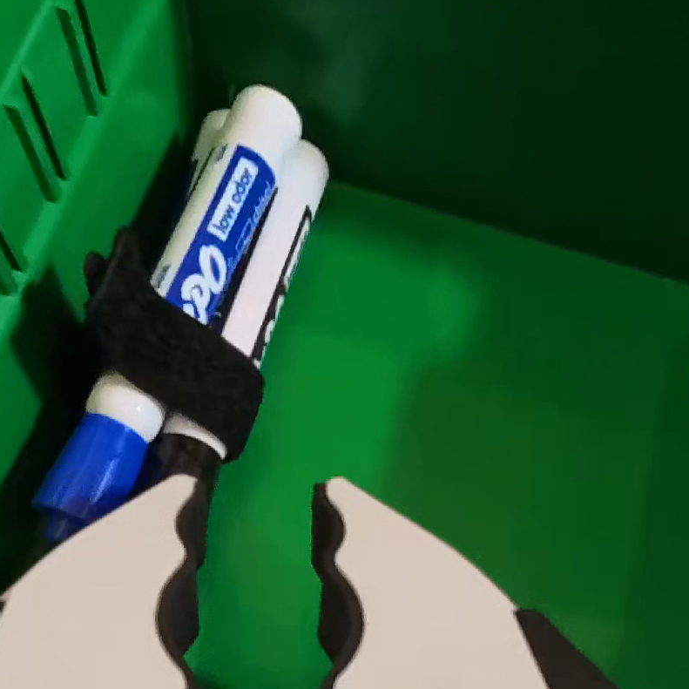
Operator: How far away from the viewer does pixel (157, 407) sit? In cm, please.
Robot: The depth is 15.1 cm.
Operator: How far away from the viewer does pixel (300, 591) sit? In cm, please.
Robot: The depth is 16.6 cm.
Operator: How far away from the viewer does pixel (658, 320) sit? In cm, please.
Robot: The depth is 21.4 cm.
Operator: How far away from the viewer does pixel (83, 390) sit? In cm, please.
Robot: The depth is 17.6 cm.
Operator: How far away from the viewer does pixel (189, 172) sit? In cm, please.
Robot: The depth is 20.5 cm.
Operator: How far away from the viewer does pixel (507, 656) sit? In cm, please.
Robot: The depth is 8.4 cm.
